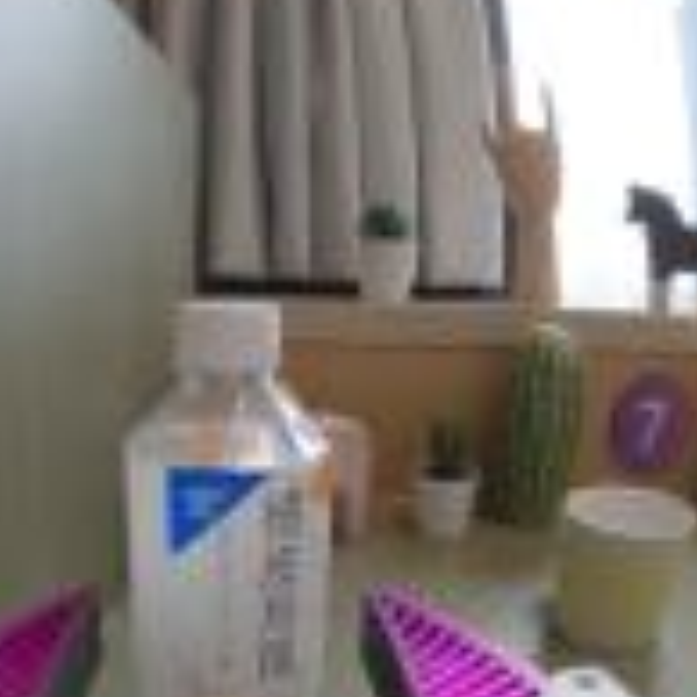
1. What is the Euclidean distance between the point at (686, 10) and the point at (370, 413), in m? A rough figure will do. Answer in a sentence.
The distance separating the point at (686, 10) and the point at (370, 413) is roughly 1.38 metres.
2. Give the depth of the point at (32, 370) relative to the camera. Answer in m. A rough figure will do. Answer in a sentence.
The camera is separated from the point at (32, 370) by 0.27 metres.
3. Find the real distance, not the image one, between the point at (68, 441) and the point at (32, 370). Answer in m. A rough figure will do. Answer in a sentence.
The direct distance between the point at (68, 441) and the point at (32, 370) works out to 0.06 metres.
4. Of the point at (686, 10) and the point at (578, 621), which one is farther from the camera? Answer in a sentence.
Of the point at (578, 621) and the point at (686, 10), the one farther from the camera is the point at (686, 10).
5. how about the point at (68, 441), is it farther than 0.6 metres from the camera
No.
